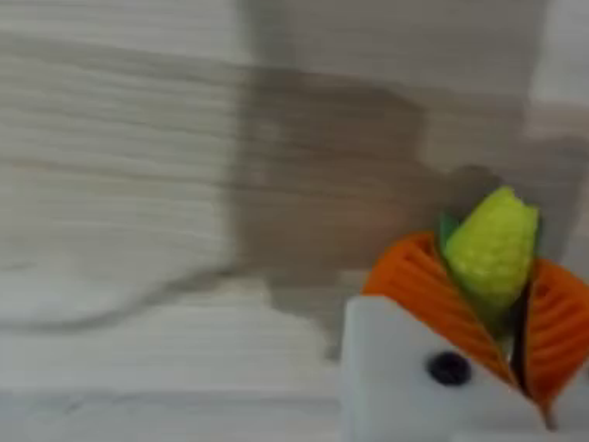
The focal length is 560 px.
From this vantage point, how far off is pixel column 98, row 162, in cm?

17.3 cm

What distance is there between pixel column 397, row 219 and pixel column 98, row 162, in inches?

3.8 in

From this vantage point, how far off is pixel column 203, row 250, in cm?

19.4 cm

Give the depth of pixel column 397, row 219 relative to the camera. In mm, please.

190 mm

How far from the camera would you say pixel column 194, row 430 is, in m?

0.250 m

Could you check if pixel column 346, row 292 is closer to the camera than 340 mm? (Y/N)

Y

